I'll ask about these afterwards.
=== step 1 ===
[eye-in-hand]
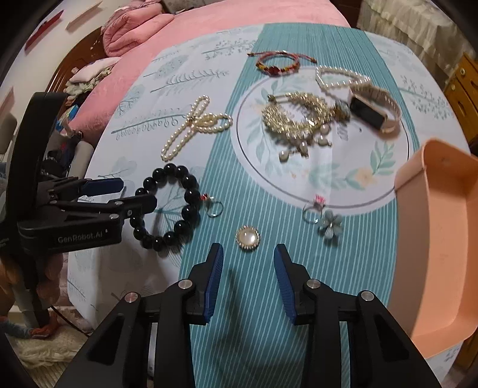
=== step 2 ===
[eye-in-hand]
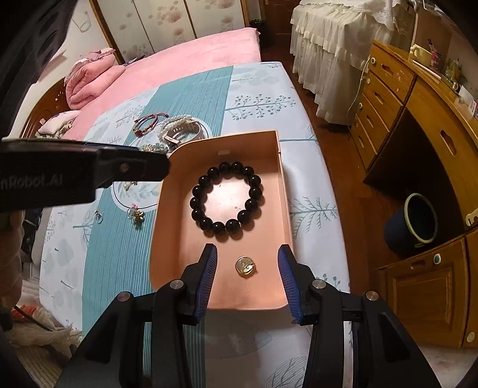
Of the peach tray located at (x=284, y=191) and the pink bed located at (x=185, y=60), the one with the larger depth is the pink bed.
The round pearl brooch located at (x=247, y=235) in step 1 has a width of 0.019 metres.
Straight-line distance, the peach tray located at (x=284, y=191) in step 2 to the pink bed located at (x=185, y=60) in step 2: 1.246 metres.
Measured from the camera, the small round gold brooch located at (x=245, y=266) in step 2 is 0.175 metres away.
